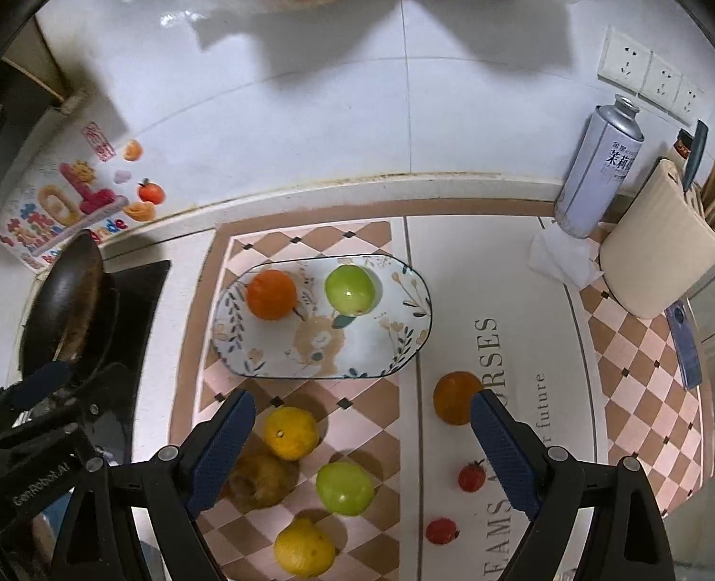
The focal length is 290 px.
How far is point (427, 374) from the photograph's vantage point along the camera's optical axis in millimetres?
315

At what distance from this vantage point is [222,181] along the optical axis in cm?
41.5

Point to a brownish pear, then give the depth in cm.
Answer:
[261, 481], 23.0 cm

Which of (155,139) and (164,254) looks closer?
(155,139)

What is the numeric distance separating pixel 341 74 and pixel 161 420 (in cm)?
51.3

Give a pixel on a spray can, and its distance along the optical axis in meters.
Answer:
(597, 173), 0.273 meters

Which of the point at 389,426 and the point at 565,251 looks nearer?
the point at 389,426

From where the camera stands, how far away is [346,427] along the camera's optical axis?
29.8 cm

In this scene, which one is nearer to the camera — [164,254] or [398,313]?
[398,313]

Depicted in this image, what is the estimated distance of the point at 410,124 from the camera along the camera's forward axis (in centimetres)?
34.1

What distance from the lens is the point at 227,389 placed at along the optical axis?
0.34 meters

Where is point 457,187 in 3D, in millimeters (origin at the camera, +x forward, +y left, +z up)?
(418, -152, 161)

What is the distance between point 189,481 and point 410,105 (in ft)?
1.31

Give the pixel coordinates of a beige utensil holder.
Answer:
(659, 254)

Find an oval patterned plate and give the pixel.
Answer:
(249, 350)

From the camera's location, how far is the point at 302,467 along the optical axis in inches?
11.02

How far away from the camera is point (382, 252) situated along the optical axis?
1.331ft

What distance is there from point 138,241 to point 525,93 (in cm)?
73.1

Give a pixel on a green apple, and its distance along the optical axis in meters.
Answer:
(349,289), 0.322 meters

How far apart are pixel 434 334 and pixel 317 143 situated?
0.29 meters

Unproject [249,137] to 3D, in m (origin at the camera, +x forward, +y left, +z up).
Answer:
(0.351, 0.150, 0.214)

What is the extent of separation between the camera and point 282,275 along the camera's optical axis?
34.5 cm
